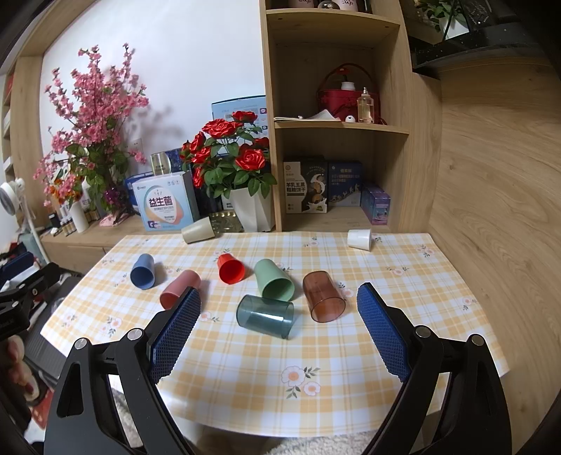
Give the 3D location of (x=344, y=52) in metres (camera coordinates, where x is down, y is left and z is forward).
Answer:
(-0.751, -0.280, 0.636)

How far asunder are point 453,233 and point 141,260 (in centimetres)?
89.2

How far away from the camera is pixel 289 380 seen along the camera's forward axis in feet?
0.950

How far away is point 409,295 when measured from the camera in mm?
419

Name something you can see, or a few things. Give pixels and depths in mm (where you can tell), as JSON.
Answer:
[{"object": "brown cup", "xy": [323, 296], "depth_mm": 369}, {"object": "clear teal cup", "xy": [265, 316]}, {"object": "wood wall", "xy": [497, 210]}]

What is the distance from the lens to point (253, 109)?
0.774 meters

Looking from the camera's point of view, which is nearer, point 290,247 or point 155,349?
point 155,349

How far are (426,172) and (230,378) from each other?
747mm

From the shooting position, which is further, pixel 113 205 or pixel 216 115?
pixel 113 205

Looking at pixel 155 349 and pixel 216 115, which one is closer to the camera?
pixel 155 349

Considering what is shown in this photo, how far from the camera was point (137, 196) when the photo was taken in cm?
78.4

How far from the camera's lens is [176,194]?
0.771 m

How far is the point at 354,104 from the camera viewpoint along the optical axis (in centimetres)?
63.9

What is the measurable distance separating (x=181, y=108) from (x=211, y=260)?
78.1 cm

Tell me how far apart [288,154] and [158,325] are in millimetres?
919

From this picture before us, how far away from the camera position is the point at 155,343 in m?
0.066

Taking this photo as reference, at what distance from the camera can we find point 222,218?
0.913 meters

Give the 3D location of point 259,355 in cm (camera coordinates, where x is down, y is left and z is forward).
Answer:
(21.5, 3.0, 33.6)
